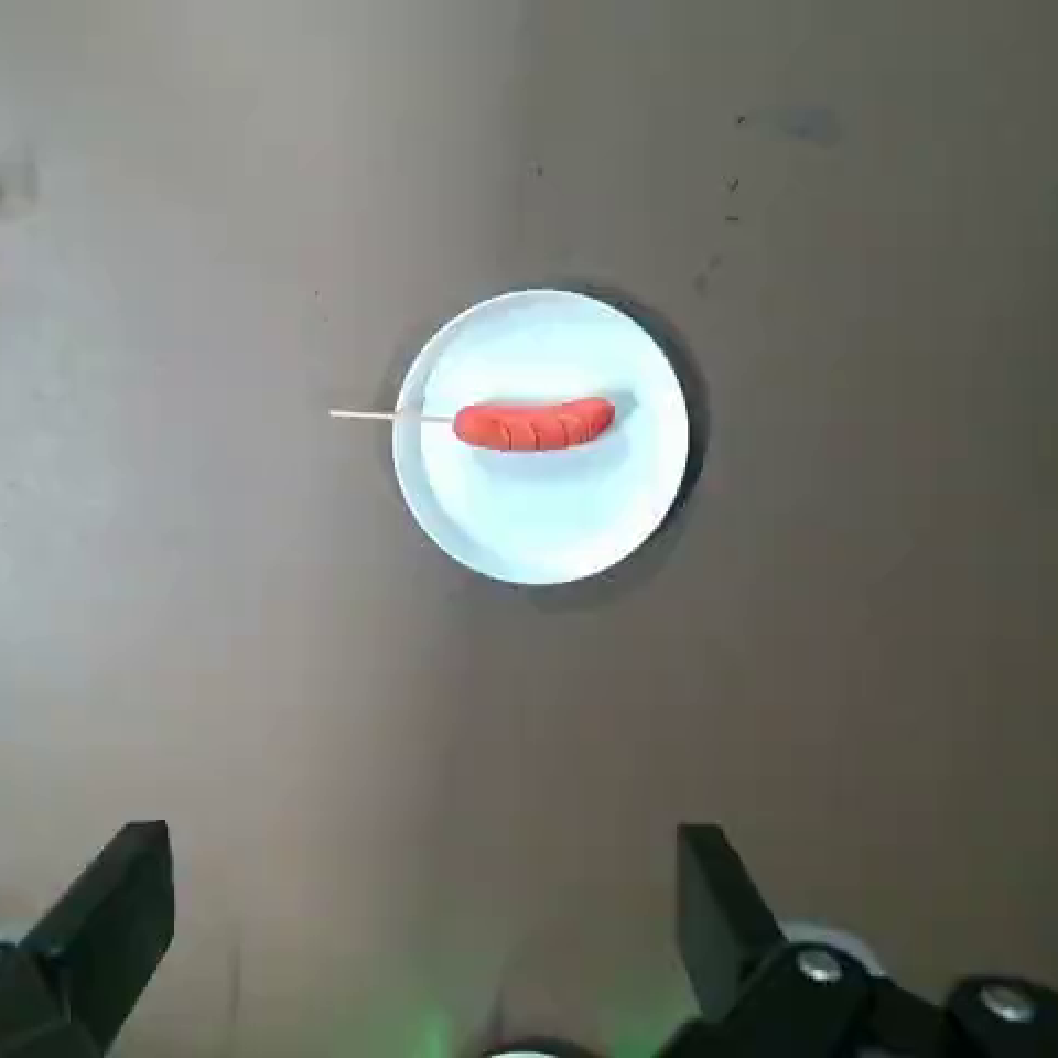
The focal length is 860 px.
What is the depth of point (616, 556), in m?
0.549
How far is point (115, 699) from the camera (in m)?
0.602
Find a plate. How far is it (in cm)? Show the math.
Position in the image: (538, 521)
Edges: (422, 530), (658, 345)
Size in pixels = sqrt((658 - 422)**2 + (530 - 345)**2) = 300 px
Physical size ~ 18.6 cm
Distance = focal length * physical size / size in pixels = 860 * 18.6 / 300 = 53.3 cm
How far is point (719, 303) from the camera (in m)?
0.527
